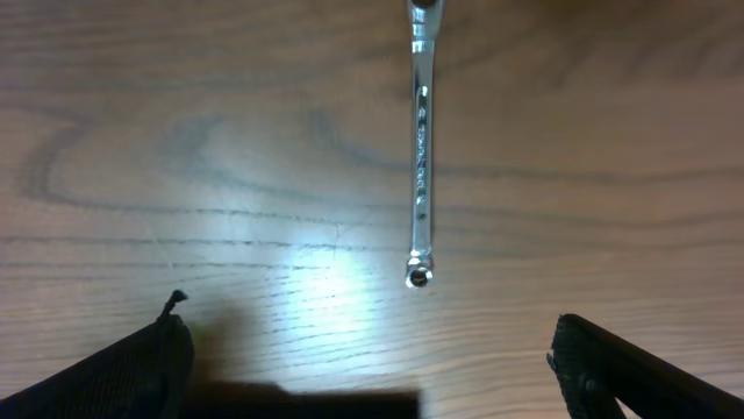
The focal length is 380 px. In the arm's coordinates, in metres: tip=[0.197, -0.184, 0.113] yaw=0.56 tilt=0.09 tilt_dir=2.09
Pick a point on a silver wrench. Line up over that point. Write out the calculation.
Silver wrench: at (427, 30)
Spot straight below the gripper: (369, 194)
Error right in the image ≈ 0.027 m
Error up in the image ≈ 0.085 m
Image right, in the arm's axes = (cos(yaw), sin(yaw)) = (cos(0.56), sin(0.56)) = (0.847, 0.531)
Image up, in the arm's axes = (-sin(yaw), cos(yaw)) = (-0.531, 0.847)
Move = error right * image right + error up * image up = 0.027 * (0.847, 0.531) + 0.085 * (-0.531, 0.847) = (-0.022, 0.086) m
New position = tip + move = (0.197, -0.184) + (-0.022, 0.086) = (0.175, -0.098) m
Distance to move = sqrt((-0.022)^2 + 0.086^2) = 0.089 m
Already lined up (within 0.02 m)? 0.089 >= 0.02, so no
